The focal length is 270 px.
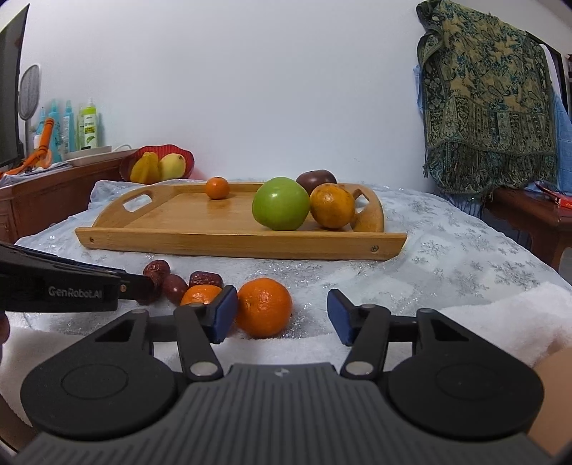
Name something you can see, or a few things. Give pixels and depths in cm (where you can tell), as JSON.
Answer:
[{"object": "patterned green cloth", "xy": [486, 93], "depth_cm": 55.8}, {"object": "wooden sideboard", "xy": [54, 190]}, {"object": "large orange", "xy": [331, 205], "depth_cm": 28.4}]

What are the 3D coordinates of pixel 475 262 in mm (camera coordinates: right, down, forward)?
(214, 37, 239)

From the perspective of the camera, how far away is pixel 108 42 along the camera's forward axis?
2.195 feet

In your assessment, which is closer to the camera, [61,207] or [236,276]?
[236,276]

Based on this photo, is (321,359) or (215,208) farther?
(215,208)

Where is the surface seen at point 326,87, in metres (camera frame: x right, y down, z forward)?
(0.128, -0.419, 0.707)

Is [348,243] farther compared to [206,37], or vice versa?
[206,37]

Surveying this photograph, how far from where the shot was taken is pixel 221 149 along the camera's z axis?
0.795 m

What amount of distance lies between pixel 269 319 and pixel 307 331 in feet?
0.100

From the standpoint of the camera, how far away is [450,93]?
0.575 metres

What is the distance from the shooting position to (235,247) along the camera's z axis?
0.252m

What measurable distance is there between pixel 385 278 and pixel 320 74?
0.691 meters

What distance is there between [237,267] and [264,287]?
82 millimetres

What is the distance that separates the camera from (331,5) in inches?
23.91

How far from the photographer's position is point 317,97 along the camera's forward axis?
0.721 metres

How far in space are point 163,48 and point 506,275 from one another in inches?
40.97

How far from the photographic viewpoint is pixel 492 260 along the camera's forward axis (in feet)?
0.794

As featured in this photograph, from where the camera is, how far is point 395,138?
736 millimetres
